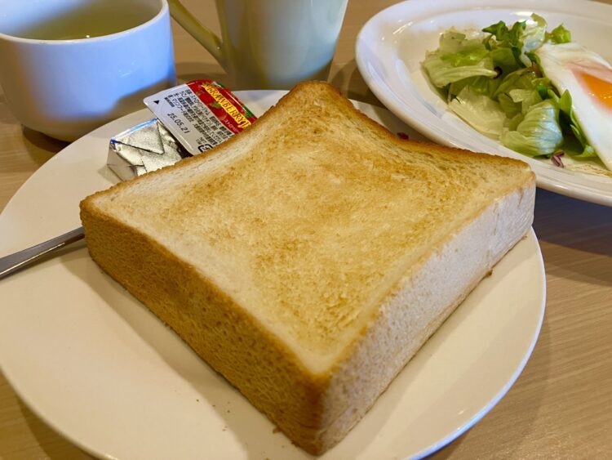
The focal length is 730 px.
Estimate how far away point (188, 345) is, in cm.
25.0
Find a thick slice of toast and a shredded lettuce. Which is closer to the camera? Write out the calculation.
Thick slice of toast: pixel (309, 252), depth ~ 25.2 cm
Shredded lettuce: pixel (507, 86), depth ~ 36.7 cm
Depths: 25.2 < 36.7
Closer: thick slice of toast
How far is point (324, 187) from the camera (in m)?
0.274
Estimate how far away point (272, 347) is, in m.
0.227
